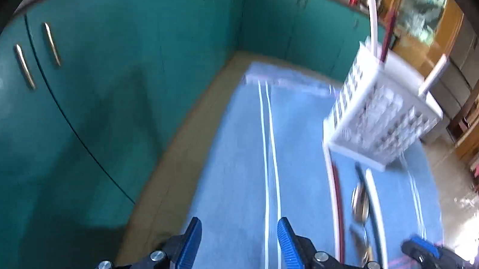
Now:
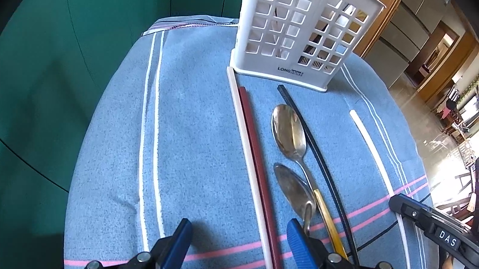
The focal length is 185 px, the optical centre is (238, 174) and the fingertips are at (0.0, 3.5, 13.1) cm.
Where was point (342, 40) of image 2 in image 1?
[407, 136]
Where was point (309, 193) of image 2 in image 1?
[366, 249]
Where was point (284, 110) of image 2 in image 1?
[360, 188]
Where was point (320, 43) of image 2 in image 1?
[391, 139]
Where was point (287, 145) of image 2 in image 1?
[359, 214]
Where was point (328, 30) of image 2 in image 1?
[398, 129]
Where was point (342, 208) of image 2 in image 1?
[382, 260]
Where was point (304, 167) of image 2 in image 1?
[365, 229]
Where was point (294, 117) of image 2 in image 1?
[365, 193]
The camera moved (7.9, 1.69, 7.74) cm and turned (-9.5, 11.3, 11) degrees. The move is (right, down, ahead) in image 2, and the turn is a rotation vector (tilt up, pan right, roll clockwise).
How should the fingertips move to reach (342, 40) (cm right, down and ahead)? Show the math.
Same point in image 1: (407, 136)
Lens distortion: too large to triangulate
Estimated depth ≈ 14.6 cm
Right of the camera ≈ 12.0 cm
Down from the camera ≈ -15.6 cm
Offset = (right, down, depth) - fingertips = (12.0, -15.6, 14.6) - (0.0, 3.5, 13.1) = (12.0, -19.1, 1.5) cm
Between the fingers? no
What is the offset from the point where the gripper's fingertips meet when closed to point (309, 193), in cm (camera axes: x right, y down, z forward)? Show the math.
Same point in image 1: (366, 249)
Lens distortion: too large to triangulate
Estimated depth ≈ 14.9 cm
Right of the camera ≈ 6.0 cm
Down from the camera ≈ 1.6 cm
Offset = (right, down, depth) - fingertips = (6.0, 1.6, 14.9) - (0.0, 3.5, 13.1) = (6.0, -1.9, 1.8) cm
Between the fingers? no
